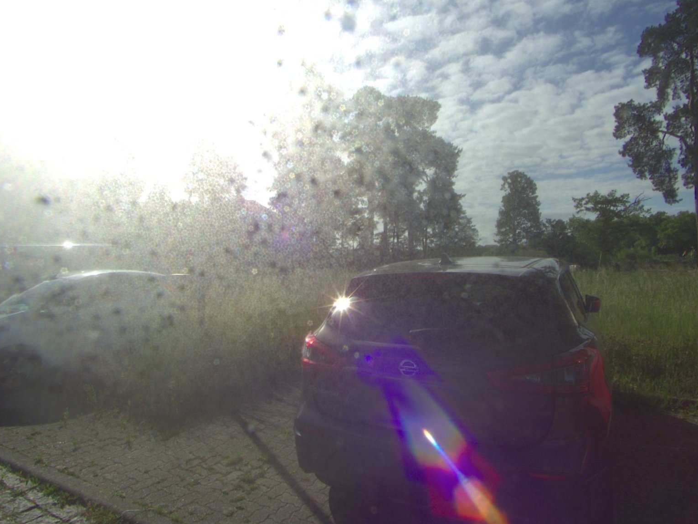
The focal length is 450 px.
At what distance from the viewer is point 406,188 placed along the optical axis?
52426 millimetres

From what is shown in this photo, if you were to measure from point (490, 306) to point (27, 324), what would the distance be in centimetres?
589

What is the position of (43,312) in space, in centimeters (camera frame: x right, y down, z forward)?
(-420, 66, 585)

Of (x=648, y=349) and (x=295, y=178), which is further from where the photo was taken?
(x=295, y=178)

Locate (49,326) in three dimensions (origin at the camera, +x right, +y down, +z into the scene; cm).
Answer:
(-407, 84, 582)

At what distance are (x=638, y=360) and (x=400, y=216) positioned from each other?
56087 millimetres

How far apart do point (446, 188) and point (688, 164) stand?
19796 millimetres

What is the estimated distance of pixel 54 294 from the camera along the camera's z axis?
19.8ft

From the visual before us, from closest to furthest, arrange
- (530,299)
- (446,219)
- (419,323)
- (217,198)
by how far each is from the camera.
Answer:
(530,299) → (419,323) → (446,219) → (217,198)

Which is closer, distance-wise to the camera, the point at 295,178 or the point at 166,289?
the point at 166,289

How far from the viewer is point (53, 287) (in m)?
5.92

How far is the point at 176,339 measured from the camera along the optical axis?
5568mm

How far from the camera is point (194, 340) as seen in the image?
566 cm

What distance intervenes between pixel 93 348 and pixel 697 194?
42761 mm

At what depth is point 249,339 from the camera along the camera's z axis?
6186 mm

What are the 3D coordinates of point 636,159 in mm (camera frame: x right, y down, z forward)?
(24318, -8369, 39962)

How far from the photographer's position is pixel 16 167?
26.1m

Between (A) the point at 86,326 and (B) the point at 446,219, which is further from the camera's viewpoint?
(B) the point at 446,219

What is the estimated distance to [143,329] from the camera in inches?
282

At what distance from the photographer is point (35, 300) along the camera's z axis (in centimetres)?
583

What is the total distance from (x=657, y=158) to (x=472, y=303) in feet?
150

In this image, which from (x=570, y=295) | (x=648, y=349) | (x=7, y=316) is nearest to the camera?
(x=570, y=295)

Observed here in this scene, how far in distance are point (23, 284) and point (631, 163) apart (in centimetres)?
4574
